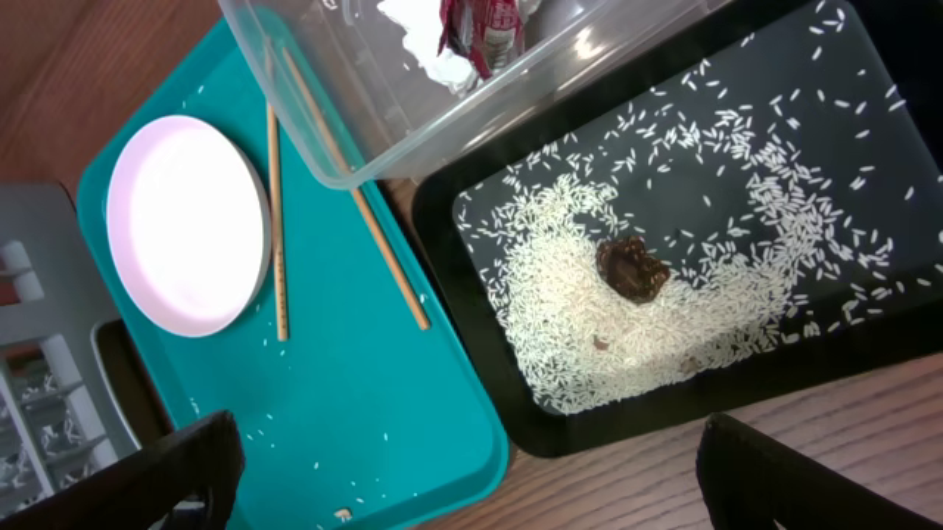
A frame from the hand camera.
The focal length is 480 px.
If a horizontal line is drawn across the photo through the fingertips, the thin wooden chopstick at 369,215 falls above it.
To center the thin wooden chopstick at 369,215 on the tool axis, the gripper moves 7cm left and 4cm down.
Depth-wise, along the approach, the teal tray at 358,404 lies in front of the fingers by 22cm.
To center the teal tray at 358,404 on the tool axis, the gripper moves 9cm left and 19cm down.
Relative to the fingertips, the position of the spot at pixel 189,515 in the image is lower.
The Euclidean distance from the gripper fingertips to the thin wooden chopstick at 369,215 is 28cm.
